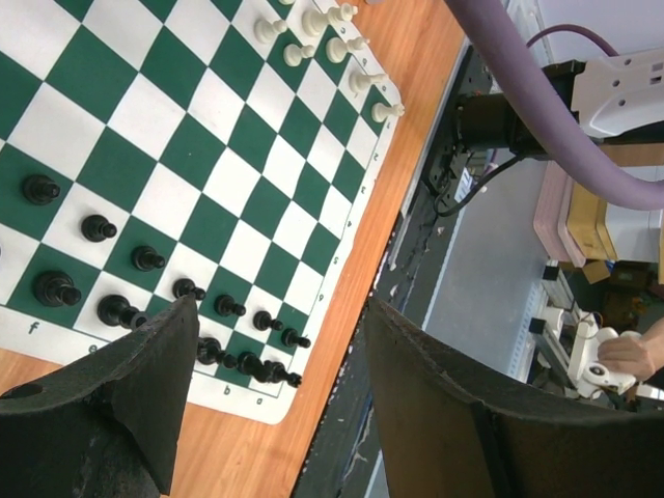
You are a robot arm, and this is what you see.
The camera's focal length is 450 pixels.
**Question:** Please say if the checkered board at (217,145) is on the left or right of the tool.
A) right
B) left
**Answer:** B) left

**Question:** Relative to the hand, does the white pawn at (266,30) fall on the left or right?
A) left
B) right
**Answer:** A) left

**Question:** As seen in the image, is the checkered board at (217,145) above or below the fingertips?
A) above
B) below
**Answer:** A) above

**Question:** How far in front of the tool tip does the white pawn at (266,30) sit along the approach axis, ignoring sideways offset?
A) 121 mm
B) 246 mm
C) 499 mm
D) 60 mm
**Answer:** B) 246 mm

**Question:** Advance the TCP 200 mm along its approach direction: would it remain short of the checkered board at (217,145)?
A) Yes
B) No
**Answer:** B) No

